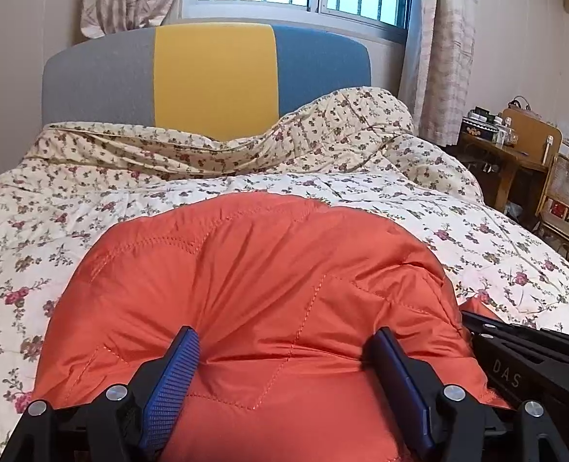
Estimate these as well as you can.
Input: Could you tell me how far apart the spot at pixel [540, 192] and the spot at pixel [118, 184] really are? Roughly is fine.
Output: about 1.89 m
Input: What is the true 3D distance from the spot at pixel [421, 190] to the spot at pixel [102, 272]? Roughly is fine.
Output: about 0.65 m
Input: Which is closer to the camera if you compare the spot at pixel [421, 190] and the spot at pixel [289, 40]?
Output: the spot at pixel [421, 190]
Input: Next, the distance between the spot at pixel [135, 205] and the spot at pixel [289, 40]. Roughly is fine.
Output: about 0.76 m
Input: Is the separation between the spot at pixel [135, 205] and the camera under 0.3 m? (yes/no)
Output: no
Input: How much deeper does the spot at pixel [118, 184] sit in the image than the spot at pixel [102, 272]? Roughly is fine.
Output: about 0.63 m
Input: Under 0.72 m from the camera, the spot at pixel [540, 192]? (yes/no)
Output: no
